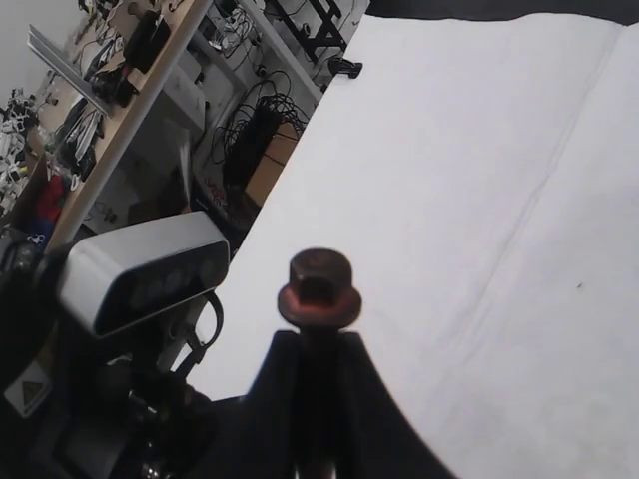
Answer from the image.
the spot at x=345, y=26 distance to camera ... 221.4 centimeters
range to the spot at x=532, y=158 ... 44.7 centimeters
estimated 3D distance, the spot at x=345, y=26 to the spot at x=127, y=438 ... 224.1 centimeters
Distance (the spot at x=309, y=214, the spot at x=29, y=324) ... 45.1 centimeters
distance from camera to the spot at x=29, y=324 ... 16.7 centimeters
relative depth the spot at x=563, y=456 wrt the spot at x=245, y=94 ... -210.4 centimeters
